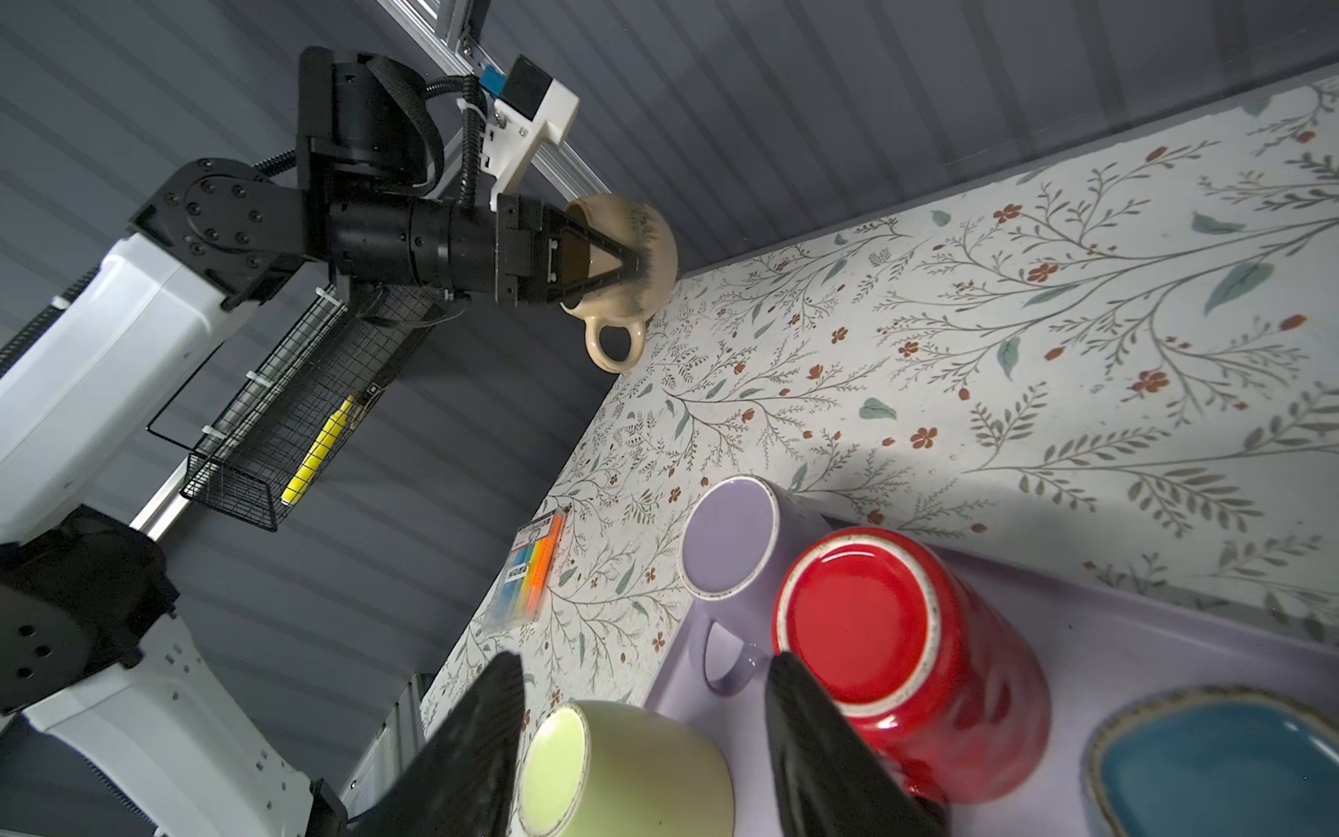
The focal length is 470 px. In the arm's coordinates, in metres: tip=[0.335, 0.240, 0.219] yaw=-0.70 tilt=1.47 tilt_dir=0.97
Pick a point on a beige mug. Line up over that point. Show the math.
Beige mug: pixel (653, 238)
Spot straight below the gripper: below the image
Offset right in the image ≈ 0.001 m
Offset up in the image ≈ 0.322 m
Image right, in the arm's axes = (cos(yaw), sin(yaw)) = (cos(-0.70), sin(-0.70)) = (0.765, -0.644)
Image up, in the arm's axes = (-sin(yaw), cos(yaw)) = (0.644, 0.765)
Move = offset right * image right + offset up * image up = 0.001 * (0.765, -0.644) + 0.322 * (0.644, 0.765) = (0.208, 0.246) m
Target = tip + move = (0.335, 0.240) + (0.208, 0.246) = (0.543, 0.486) m
Length of the move = sqrt(0.208^2 + 0.246^2) = 0.322 m
Already lined up (within 0.02 m)? 0.322 >= 0.02, so no
